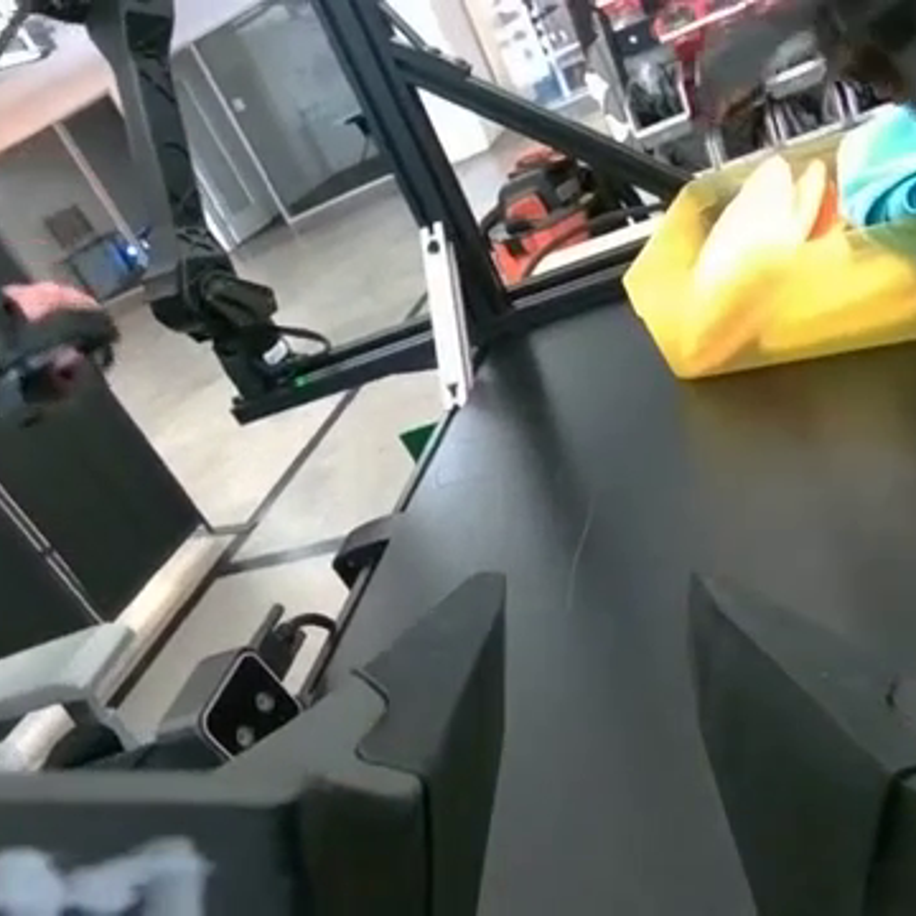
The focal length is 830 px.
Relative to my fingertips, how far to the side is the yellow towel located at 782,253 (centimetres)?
It comes to 12.2 centimetres to the right.
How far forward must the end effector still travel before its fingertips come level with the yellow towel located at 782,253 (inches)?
I'd say 12.8 inches.
